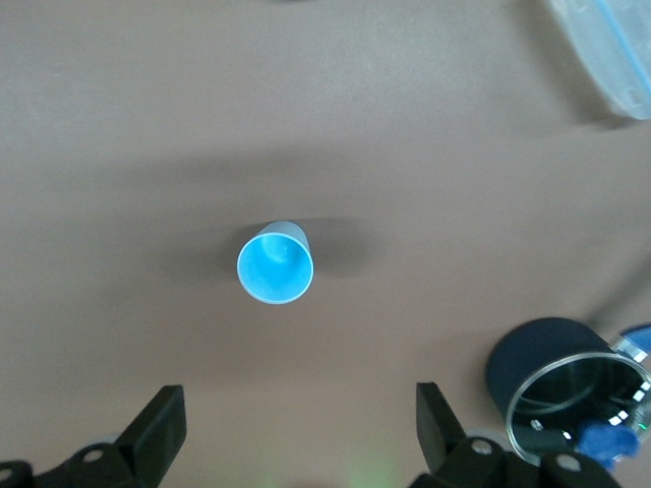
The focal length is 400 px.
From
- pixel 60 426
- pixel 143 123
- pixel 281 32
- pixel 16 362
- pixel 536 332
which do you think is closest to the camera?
pixel 281 32

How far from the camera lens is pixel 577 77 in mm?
404

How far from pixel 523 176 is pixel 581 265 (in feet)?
0.461

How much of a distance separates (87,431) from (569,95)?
0.757 metres

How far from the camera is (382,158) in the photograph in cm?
43.4

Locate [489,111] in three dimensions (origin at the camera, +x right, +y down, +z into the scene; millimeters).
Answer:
(172, -143, 416)

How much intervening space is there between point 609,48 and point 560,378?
38.2cm

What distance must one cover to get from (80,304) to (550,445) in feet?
2.031

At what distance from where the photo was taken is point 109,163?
438 millimetres

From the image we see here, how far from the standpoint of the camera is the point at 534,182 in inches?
17.36

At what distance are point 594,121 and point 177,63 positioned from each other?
0.444m

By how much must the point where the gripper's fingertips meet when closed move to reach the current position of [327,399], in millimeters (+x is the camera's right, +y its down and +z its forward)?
(9, 154, 382)

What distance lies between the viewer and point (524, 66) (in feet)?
1.313

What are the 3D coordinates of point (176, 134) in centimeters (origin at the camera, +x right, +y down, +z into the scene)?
(-16.5, -12.1, 42.7)

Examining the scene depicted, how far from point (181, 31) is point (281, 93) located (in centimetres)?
11.5

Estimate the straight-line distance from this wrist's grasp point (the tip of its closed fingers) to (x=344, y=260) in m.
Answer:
0.316

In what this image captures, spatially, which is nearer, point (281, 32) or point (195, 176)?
point (281, 32)

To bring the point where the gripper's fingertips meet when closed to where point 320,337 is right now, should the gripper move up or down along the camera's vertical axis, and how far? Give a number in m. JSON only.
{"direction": "down", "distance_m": 0.059}

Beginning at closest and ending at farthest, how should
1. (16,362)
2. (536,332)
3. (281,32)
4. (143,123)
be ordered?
(281,32), (143,123), (536,332), (16,362)

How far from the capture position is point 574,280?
481 mm

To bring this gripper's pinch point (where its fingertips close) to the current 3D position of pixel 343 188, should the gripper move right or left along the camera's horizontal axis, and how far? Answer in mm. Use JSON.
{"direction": "right", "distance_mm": 28}

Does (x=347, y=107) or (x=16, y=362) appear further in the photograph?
(x=16, y=362)

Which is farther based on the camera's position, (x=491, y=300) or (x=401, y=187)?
(x=491, y=300)

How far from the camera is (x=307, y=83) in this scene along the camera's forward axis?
1.340 ft

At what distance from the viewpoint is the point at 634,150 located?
42.8 centimetres

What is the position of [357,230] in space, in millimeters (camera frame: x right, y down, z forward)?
(34, -18, 463)

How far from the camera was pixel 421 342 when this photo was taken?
1.683 ft
